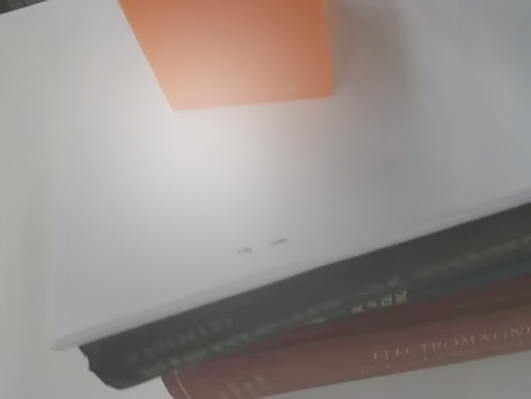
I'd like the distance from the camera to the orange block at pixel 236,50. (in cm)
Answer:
Somewhere near 14.0 cm.
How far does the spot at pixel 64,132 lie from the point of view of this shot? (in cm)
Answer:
Somewhere near 35.7 cm.
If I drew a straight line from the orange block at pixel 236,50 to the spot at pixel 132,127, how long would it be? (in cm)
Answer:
About 4.6 cm, straight-line.
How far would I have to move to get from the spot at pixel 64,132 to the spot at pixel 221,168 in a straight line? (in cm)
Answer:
The distance is about 25.1 cm.
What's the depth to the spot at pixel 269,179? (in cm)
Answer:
Roughly 14.1 cm from the viewpoint.
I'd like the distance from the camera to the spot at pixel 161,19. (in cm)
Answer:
The camera is 13.2 cm from the spot at pixel 161,19.
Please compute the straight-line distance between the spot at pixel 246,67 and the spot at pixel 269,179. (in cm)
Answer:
Roughly 3.3 cm in a straight line.
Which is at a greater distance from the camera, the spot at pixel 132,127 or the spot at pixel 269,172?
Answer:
The spot at pixel 132,127.
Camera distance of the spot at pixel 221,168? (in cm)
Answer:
That's 14.6 cm.
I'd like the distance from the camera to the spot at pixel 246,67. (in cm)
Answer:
The depth is 14.5 cm.
